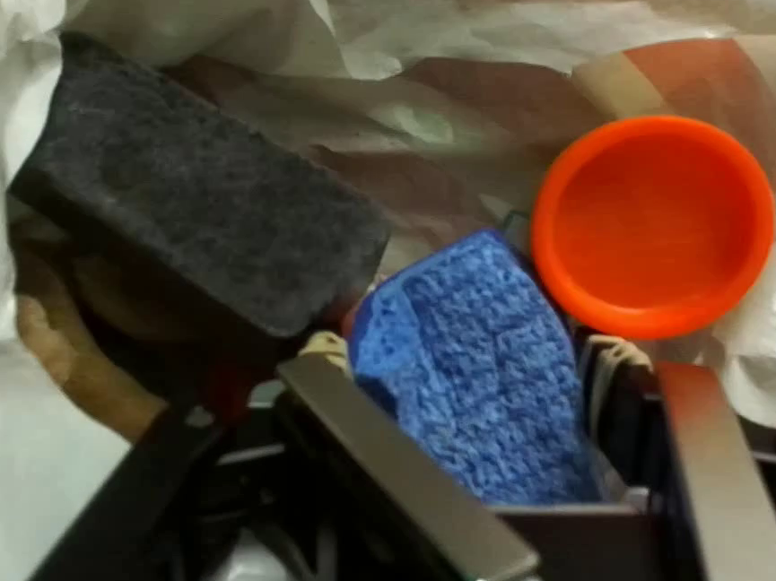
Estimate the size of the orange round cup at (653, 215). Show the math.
True span ≈ 5.1 cm
Edges: (653, 117), (653, 340)
Span in pixels = 340 − 117 = 223 px
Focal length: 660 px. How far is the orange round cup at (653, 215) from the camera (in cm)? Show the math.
Depth = focal length × true span / span in pixels = 660 × 5.1 / 223 = 15.1 cm
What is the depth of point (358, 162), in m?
0.220
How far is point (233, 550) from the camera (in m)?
0.106
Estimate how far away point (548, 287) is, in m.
0.155
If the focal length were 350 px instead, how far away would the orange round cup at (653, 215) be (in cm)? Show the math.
Depth = focal length × true span / span in pixels = 350 × 5.1 / 223 = 8.0 cm
